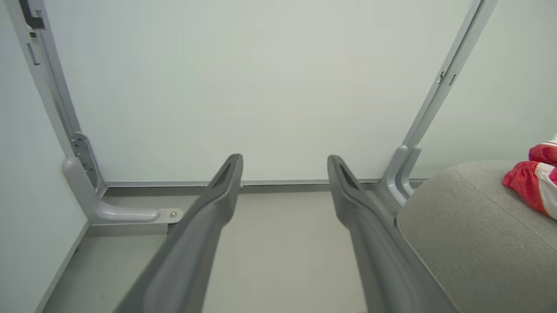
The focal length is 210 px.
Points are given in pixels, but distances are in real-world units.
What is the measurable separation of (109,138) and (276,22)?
44.6cm

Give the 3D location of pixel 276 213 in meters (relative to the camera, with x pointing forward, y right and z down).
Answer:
(0.654, -0.004, 0.195)

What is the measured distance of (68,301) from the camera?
374 millimetres

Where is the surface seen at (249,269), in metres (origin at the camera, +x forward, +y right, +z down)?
(0.500, -0.067, 0.284)

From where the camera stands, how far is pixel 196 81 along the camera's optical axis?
0.452m

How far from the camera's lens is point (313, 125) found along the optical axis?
589mm

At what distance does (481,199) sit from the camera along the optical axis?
397 mm

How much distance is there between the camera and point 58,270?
1.139 feet

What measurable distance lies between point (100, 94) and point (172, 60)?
16.6cm

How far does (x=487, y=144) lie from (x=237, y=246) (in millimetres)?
989

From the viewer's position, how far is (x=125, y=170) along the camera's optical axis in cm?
53.0

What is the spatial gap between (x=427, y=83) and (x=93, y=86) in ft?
2.679

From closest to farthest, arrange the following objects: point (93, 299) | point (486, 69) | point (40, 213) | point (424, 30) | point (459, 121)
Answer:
point (40, 213)
point (93, 299)
point (424, 30)
point (486, 69)
point (459, 121)

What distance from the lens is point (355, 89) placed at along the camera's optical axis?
55.6 cm

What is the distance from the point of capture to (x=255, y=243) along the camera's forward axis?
0.558 metres

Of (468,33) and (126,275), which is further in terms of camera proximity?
(468,33)
